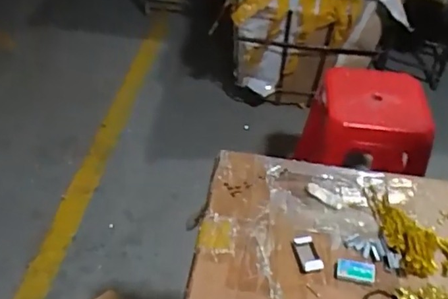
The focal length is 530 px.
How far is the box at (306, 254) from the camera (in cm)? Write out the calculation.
Edge pixels: (300, 236), (314, 271)
Real size ~ 5.6 cm
Size in the image = sqrt((314 - 300)**2 + (271 - 236)**2) = 38 px
Distance from the camera = focal length * real size / size in the image = 530 * 5.6 / 38 = 78.1 cm
